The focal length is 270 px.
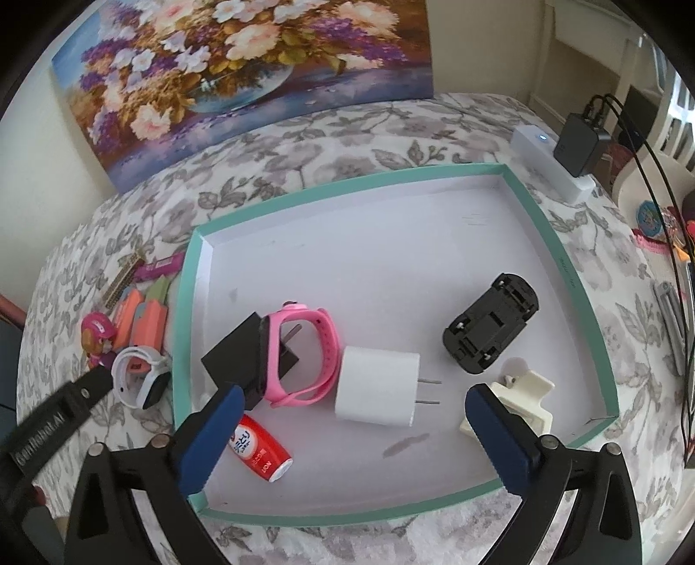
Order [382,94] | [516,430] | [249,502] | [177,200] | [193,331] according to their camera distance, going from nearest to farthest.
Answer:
[516,430]
[249,502]
[193,331]
[177,200]
[382,94]

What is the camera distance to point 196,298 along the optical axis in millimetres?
197

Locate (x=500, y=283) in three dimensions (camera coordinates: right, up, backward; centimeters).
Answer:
(9.5, 1.5, -15.3)

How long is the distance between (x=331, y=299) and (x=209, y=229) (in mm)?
134

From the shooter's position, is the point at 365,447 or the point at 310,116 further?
the point at 310,116

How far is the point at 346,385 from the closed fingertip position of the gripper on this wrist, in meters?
0.013

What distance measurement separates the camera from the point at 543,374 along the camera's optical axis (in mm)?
149

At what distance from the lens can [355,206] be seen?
222mm

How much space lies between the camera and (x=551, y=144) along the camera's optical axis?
0.680 feet

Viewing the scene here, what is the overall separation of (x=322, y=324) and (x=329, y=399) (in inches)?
1.95

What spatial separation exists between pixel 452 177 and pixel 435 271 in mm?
94

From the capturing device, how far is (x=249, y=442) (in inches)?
5.49

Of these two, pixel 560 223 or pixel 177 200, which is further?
pixel 177 200

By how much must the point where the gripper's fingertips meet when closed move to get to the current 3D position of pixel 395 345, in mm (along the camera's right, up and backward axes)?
(27, 11, -44)

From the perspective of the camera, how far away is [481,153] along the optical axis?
0.244 m

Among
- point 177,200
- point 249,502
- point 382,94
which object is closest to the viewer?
point 249,502

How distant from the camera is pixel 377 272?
0.195 m

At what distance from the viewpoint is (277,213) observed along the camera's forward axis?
0.215m

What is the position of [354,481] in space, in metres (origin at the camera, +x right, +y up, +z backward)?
(0.001, -0.110, -0.142)

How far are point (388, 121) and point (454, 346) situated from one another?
0.301 metres

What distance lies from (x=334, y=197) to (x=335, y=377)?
0.145 metres

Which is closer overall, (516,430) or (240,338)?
(516,430)

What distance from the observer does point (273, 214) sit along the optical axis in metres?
0.215

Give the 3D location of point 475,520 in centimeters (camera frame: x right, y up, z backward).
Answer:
(8.2, -14.2, -11.9)

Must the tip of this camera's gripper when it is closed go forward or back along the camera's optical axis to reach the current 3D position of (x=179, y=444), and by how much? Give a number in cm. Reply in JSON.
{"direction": "back", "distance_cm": 6.7}

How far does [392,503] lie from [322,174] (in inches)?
11.47

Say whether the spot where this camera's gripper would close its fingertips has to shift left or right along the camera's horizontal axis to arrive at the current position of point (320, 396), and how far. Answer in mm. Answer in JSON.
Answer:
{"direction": "left", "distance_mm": 19}
